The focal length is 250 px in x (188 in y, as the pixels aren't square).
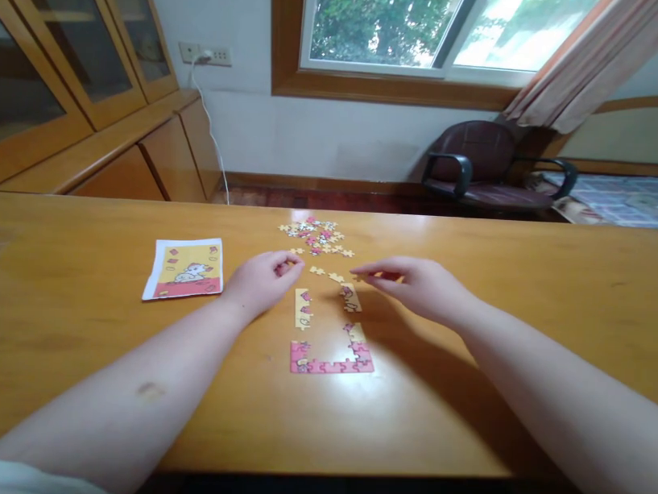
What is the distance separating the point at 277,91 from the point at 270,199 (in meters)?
0.82

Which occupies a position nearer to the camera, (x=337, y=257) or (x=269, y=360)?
(x=269, y=360)

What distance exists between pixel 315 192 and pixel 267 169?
16.00 inches

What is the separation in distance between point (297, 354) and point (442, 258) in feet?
1.09

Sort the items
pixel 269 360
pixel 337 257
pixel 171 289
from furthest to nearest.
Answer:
pixel 337 257, pixel 171 289, pixel 269 360

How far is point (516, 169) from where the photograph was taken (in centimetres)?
174.8

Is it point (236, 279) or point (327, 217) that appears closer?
point (236, 279)

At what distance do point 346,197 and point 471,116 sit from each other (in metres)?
0.96

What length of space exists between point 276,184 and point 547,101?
1.56m

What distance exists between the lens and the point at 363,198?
1924 millimetres

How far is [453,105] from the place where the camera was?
5.190 feet

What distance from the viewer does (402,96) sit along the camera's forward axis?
147.1cm

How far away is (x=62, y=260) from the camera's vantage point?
0.34 m

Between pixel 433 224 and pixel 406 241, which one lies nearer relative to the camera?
pixel 406 241

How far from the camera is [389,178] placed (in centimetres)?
193.3

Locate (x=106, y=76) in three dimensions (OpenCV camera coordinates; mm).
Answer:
(-1196, -1228, 1190)

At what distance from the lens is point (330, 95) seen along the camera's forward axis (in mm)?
1416

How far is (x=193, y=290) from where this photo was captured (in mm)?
343

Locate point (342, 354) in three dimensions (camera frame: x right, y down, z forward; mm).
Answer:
(14, 178, 322)

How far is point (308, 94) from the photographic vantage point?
139.6 cm

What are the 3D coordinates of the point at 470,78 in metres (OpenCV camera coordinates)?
(0.731, -1.187, 1.441)

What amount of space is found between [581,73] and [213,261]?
1954mm

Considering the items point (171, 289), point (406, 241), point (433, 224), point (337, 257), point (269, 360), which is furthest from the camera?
point (433, 224)
